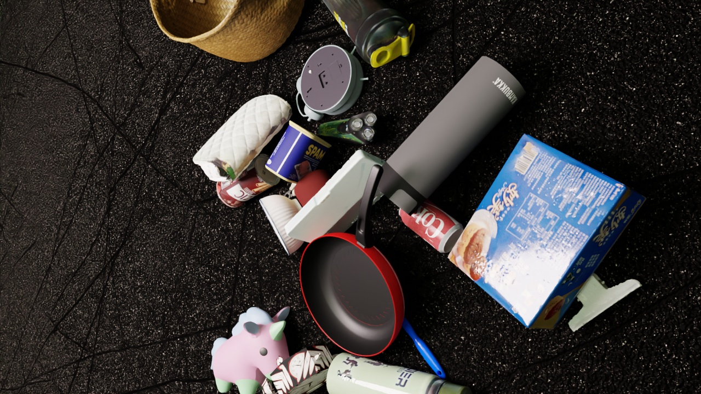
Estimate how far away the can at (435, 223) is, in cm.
77.9
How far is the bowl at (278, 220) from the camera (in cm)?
94.3
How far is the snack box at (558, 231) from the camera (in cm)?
65.8
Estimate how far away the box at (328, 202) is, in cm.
82.7
